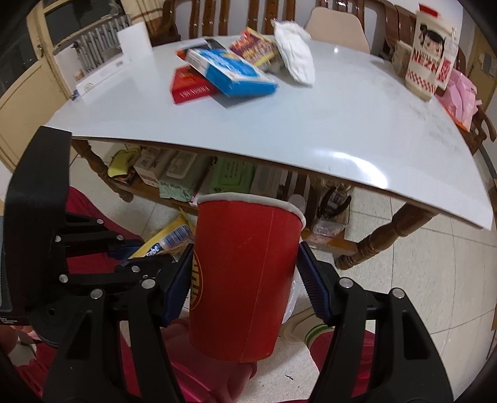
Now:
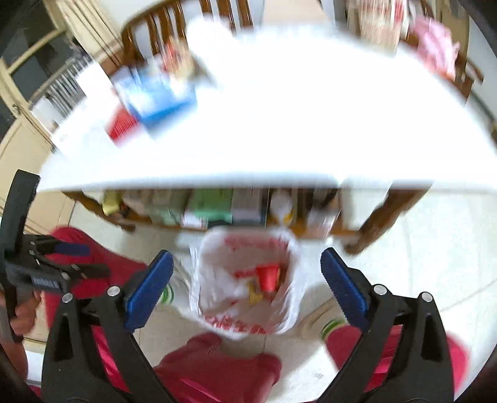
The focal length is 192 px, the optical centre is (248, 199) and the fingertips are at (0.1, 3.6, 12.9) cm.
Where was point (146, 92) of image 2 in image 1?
[231, 65]
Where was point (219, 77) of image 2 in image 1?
[305, 77]
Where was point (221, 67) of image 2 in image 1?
[308, 71]
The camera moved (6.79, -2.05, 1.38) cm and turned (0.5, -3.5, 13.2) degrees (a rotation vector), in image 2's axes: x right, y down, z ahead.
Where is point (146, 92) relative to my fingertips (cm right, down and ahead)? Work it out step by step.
In image 1: (231, 65)
Lens distortion: too large to triangulate
Estimated depth: about 15.9 cm
Right of the camera: about -10.9 cm
Down from the camera: about -11.4 cm
From the fingertips = (right, down, depth) - fingertips = (-10.9, -11.4, 15.9) - (0.1, 3.6, 12.9) = (-11.0, -15.0, 3.0) cm
Would the fingertips close on that exact spot? no
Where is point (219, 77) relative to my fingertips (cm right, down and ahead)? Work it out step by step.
In image 1: (305, 77)
Lens distortion: too large to triangulate
Estimated depth: about 17.4 cm
Right of the camera: about -3.1 cm
Down from the camera: about -13.2 cm
From the fingertips = (right, down, depth) - fingertips = (-3.1, -13.2, 17.4) - (0.1, 3.6, 12.9) = (-3.2, -16.8, 4.5) cm
Would the fingertips close on that exact spot? no
